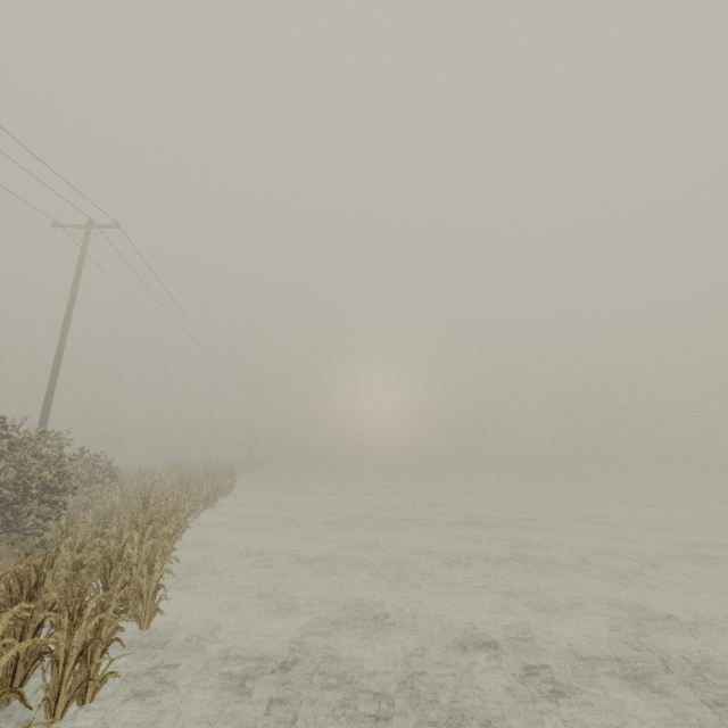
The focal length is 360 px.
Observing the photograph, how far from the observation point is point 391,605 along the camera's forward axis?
285 inches

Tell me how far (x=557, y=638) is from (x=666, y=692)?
151cm

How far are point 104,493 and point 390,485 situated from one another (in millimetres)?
24150

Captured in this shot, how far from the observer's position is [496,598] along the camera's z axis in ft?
24.8

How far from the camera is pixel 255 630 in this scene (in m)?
6.25

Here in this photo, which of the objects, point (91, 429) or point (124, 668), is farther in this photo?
point (91, 429)

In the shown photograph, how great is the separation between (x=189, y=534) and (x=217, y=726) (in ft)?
35.7

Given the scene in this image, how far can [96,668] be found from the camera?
14.1 ft

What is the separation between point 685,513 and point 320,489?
22.4m

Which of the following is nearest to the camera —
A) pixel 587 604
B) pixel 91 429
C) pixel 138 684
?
pixel 138 684

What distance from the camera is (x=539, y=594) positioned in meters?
7.78

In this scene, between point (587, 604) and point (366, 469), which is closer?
point (587, 604)

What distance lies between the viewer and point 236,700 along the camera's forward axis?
451 centimetres

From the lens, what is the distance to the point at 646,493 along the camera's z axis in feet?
91.5

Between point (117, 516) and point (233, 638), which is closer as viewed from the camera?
point (233, 638)

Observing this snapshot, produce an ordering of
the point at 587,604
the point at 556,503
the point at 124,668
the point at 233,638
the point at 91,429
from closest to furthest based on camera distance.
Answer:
the point at 124,668
the point at 233,638
the point at 587,604
the point at 556,503
the point at 91,429

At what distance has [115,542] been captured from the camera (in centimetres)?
715

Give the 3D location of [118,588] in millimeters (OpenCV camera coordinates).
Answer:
(-3759, 3445, 5582)

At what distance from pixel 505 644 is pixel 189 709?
4592 mm

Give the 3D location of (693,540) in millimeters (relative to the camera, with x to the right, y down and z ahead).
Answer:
(11040, 5930, 12203)
